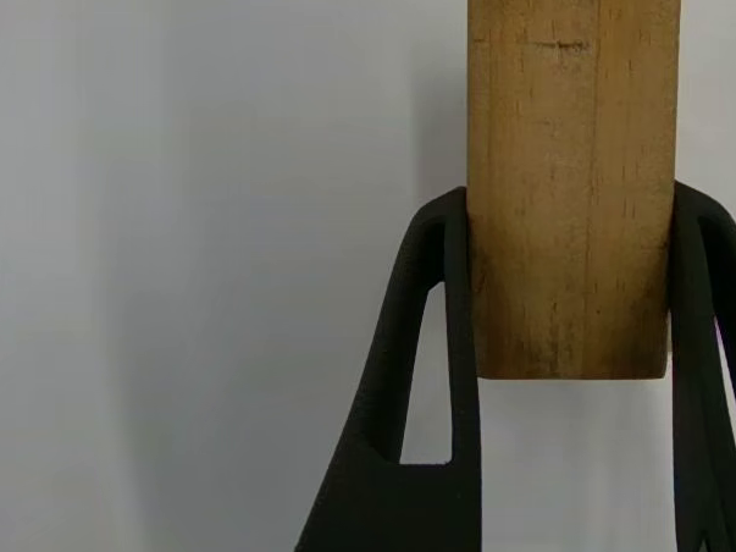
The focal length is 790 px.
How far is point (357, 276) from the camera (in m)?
0.179
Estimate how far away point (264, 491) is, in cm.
17.7
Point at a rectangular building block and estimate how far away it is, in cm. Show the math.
Position in the image: (574, 160)
Edge pixels: (468, 167), (674, 168)
Size in the image = √((674 − 468)² + (168 − 167)²) = 206 px
Real size ≈ 3.2 cm
Depth = focal length × real size / size in the image = 790 × 3.2 / 206 = 12.3 cm
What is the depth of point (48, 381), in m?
0.173
